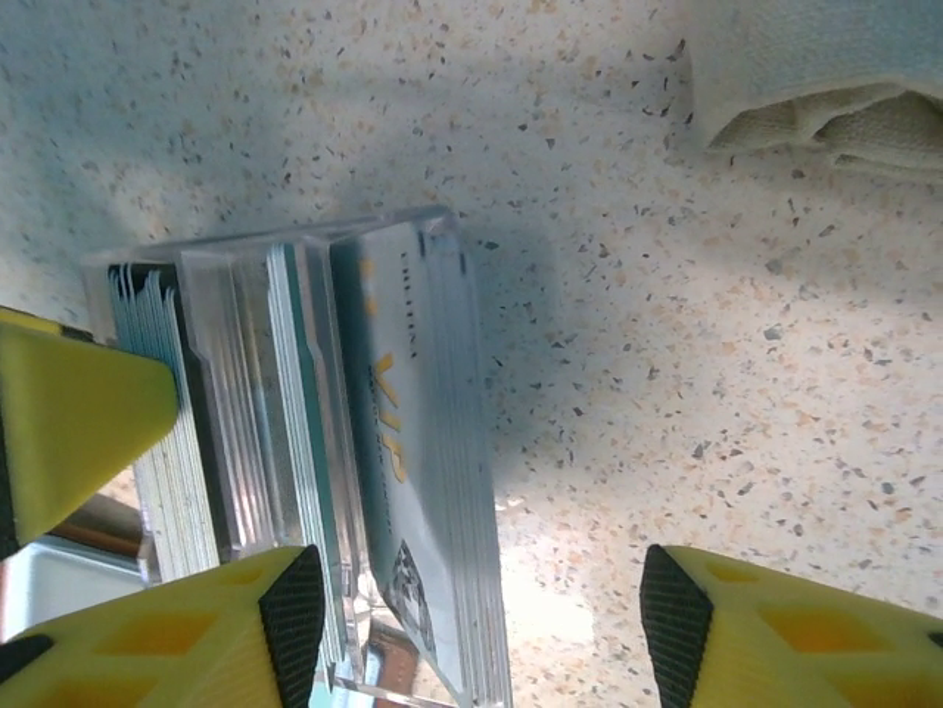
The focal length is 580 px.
Say whether the beige cloth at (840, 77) is less than 200 mm from the pincer tips. Format: JSON
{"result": true}
